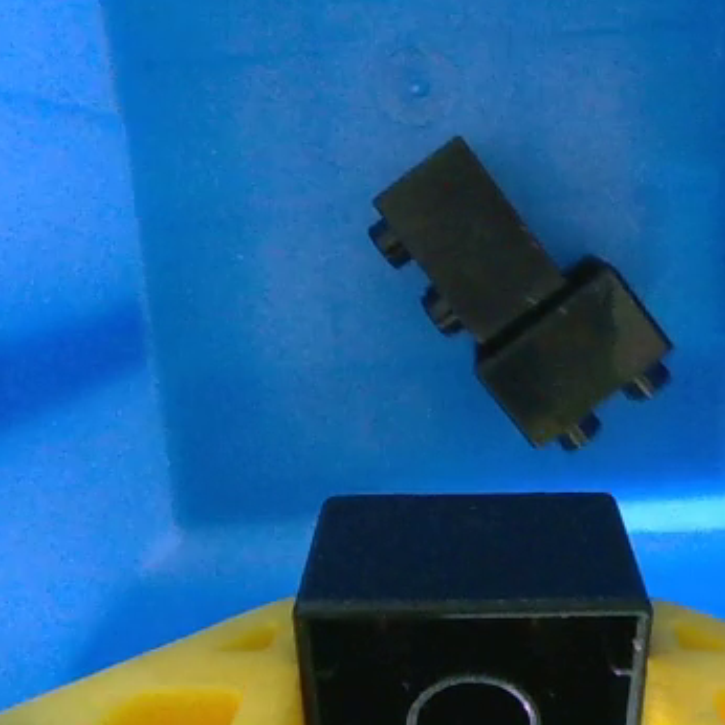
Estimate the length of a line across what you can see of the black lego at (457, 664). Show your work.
Actual size ≈ 3.0 cm
Opposite edges: (300, 664), (644, 664)
Apparent size = 644 - 300 = 344 px
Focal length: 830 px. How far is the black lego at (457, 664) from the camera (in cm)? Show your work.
Distance from the camera = focal length * actual size / apparent size = 830 * 3.0 / 344 = 7.2 cm
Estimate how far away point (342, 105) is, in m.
0.172
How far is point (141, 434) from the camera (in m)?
0.172
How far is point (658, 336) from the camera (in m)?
0.146
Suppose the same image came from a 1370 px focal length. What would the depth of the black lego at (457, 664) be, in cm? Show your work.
Distance from the camera = focal length * actual size / apparent size = 1370 * 3.0 / 344 = 11.9 cm
